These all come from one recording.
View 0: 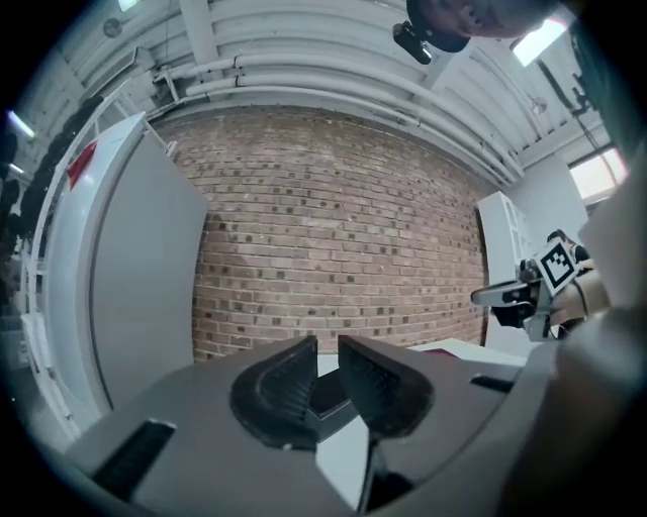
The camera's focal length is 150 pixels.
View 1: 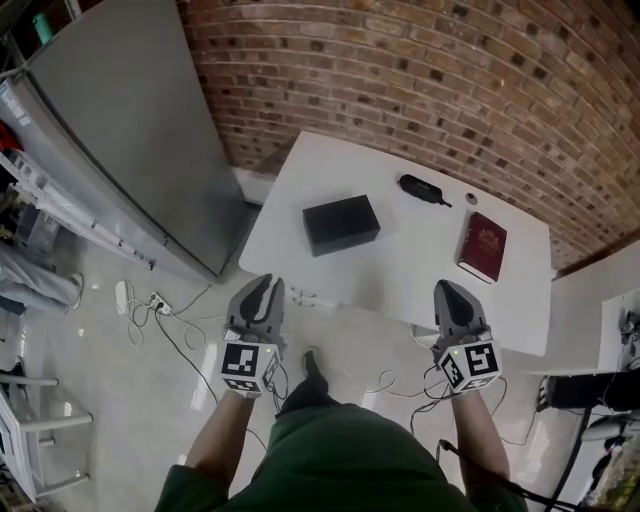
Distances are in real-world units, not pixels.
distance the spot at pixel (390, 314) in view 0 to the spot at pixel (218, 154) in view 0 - 151.4cm
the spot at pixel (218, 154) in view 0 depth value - 79.6cm
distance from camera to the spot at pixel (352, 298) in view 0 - 78.8cm
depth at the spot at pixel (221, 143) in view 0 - 81.2cm
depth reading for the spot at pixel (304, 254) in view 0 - 78.5cm
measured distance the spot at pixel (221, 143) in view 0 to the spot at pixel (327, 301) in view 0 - 128.9cm
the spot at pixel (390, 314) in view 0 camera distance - 80.7cm
